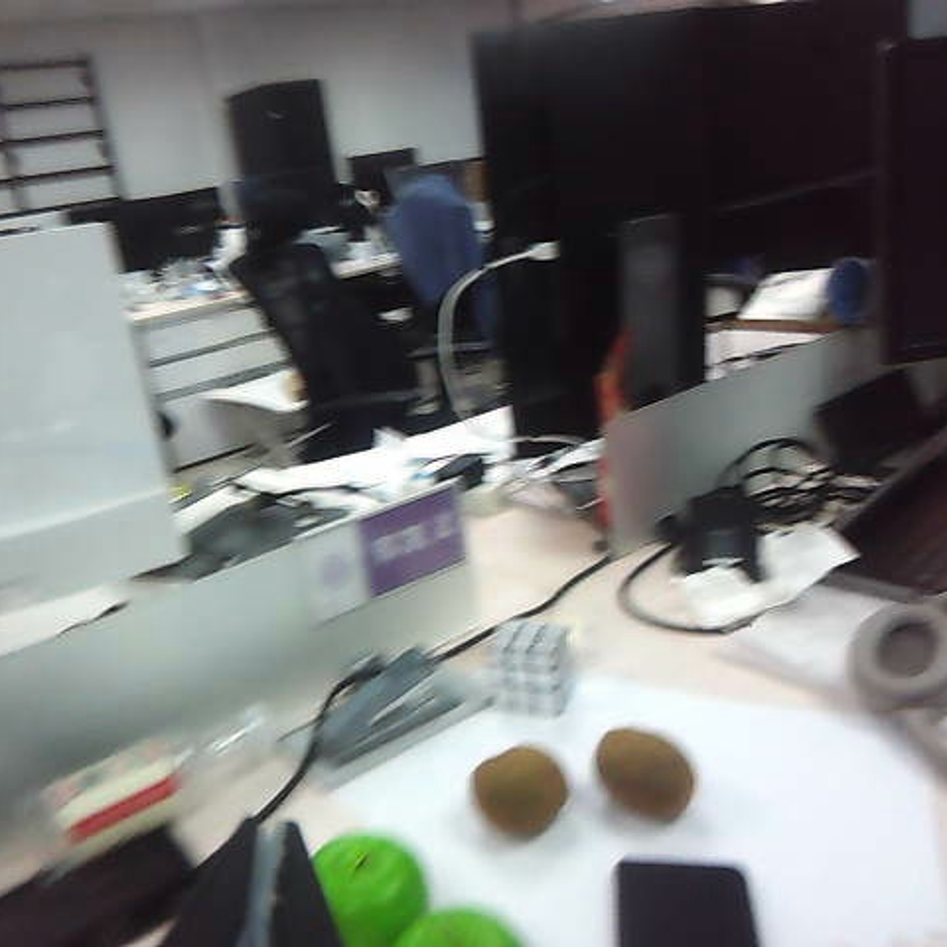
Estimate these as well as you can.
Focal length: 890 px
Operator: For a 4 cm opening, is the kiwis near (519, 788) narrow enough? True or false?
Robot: false
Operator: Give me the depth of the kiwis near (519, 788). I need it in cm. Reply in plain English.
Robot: The kiwis near (519, 788) has a depth from the camera of 60.9 cm.
